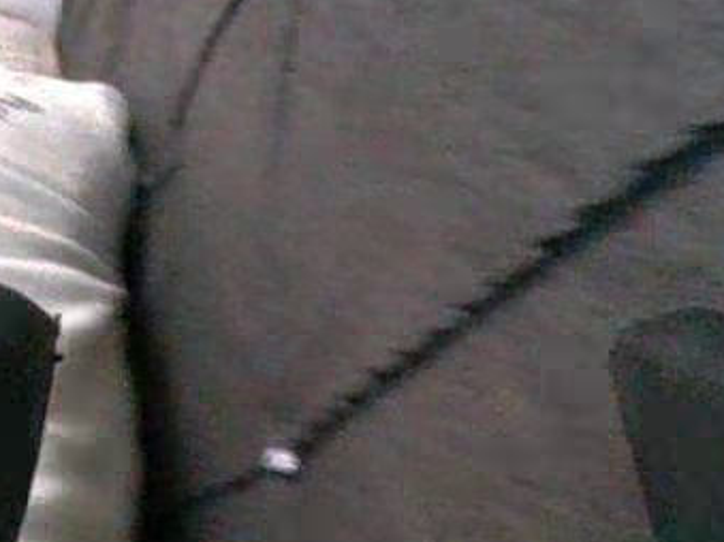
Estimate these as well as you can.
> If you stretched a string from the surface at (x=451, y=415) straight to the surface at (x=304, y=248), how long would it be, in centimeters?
9.7 centimeters.
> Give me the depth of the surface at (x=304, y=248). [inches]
10.7 inches.
